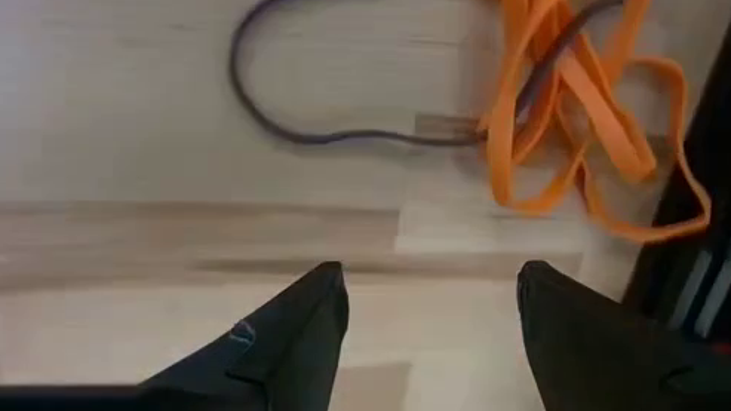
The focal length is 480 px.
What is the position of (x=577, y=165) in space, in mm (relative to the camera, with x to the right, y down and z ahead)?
(63, -12, 139)

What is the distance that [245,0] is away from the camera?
0.362ft

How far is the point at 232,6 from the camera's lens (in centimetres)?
11.0

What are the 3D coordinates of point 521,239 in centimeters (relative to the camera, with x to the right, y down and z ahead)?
(5.1, 1.1, 15.5)

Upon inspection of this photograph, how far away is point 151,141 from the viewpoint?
119mm

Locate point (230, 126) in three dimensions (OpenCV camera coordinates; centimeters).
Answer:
(-3.3, -1.9, 12.1)

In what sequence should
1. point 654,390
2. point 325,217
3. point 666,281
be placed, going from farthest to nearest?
point 666,281 → point 325,217 → point 654,390

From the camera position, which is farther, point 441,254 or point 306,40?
point 441,254

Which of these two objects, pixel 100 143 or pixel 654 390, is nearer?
pixel 654 390

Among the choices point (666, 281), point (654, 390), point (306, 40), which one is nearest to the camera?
point (654, 390)

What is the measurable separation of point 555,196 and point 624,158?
22 mm

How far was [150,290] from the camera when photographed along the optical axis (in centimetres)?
13.6

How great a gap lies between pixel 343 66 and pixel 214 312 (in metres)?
0.079

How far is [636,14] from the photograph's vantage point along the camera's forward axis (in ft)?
0.396

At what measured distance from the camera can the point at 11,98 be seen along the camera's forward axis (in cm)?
11.0

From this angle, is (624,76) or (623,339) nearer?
(623,339)

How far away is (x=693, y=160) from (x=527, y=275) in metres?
0.089

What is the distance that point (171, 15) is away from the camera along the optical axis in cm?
10.9

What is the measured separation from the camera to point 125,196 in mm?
124

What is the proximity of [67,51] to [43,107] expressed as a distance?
1.4cm

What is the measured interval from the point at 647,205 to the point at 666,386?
121 millimetres

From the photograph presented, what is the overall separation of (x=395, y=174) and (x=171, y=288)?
6.9 centimetres

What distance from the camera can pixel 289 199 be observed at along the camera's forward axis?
133 mm
